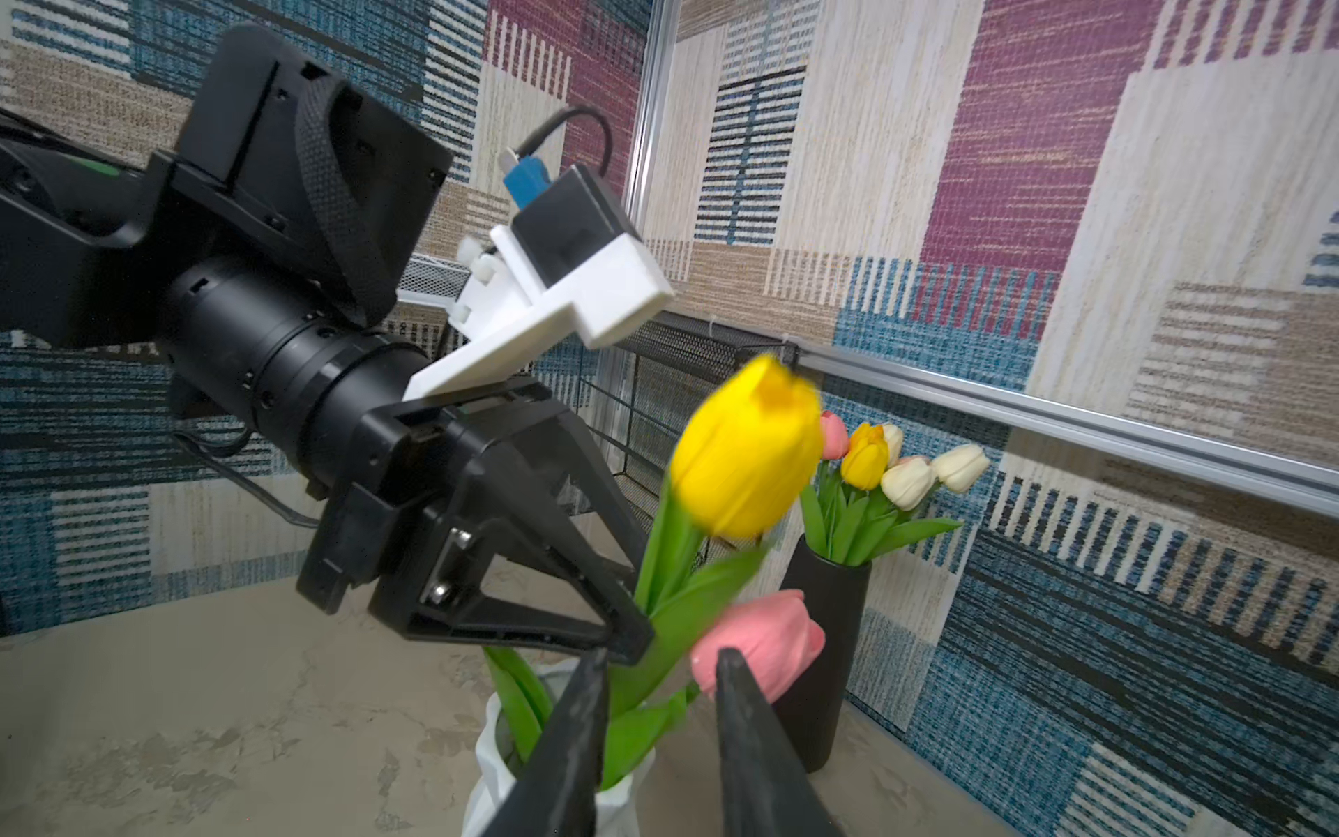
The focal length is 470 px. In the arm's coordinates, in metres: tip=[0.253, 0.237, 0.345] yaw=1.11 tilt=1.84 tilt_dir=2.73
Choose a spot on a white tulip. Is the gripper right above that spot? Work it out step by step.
White tulip: pixel (959, 466)
Spot straight below the gripper: below the picture
Error right in the picture ~ 0.259 m
Error up in the picture ~ 0.293 m
Picture right, in the arm's axes = (cos(yaw), sin(yaw)) = (cos(1.11), sin(1.11)) = (0.445, 0.896)
Picture up, in the arm's axes = (-sin(yaw), cos(yaw)) = (-0.896, 0.445)
Move = error right * picture right + error up * picture up = 0.259 * (0.445, 0.896) + 0.293 * (-0.896, 0.445) = (-0.147, 0.362) m
Goal = tip + move = (0.253, 0.237) + (-0.147, 0.362) = (0.106, 0.599) m
Length of the move = sqrt((-0.147)**2 + 0.362**2) = 0.391 m
Lined up (within 0.02 m)? 0.391 >= 0.02, so no
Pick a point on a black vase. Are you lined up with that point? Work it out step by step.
Black vase: pixel (834, 585)
Spot straight below the gripper: below the picture
Error right in the picture ~ 0.194 m
Error up in the picture ~ 0.316 m
Picture right, in the arm's axes = (cos(yaw), sin(yaw)) = (cos(1.11), sin(1.11)) = (0.445, 0.896)
Picture up, in the arm's axes = (-sin(yaw), cos(yaw)) = (-0.896, 0.445)
Move = error right * picture right + error up * picture up = 0.194 * (0.445, 0.896) + 0.316 * (-0.896, 0.445) = (-0.197, 0.314) m
Goal = tip + move = (0.253, 0.237) + (-0.197, 0.314) = (0.056, 0.551) m
Length of the move = sqrt((-0.197)**2 + 0.314**2) = 0.371 m
Lined up (within 0.02 m)? 0.371 >= 0.02, so no
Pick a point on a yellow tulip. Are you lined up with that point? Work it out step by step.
Yellow tulip: pixel (867, 457)
Spot straight below the gripper: below the picture
Error right in the picture ~ 0.187 m
Error up in the picture ~ 0.308 m
Picture right, in the arm's axes = (cos(yaw), sin(yaw)) = (cos(1.11), sin(1.11)) = (0.445, 0.896)
Picture up, in the arm's axes = (-sin(yaw), cos(yaw)) = (-0.896, 0.445)
Move = error right * picture right + error up * picture up = 0.187 * (0.445, 0.896) + 0.308 * (-0.896, 0.445) = (-0.193, 0.305) m
Goal = tip + move = (0.253, 0.237) + (-0.193, 0.305) = (0.060, 0.542) m
Length of the move = sqrt((-0.193)**2 + 0.305**2) = 0.361 m
Lined up (within 0.02 m)? 0.361 >= 0.02, so no
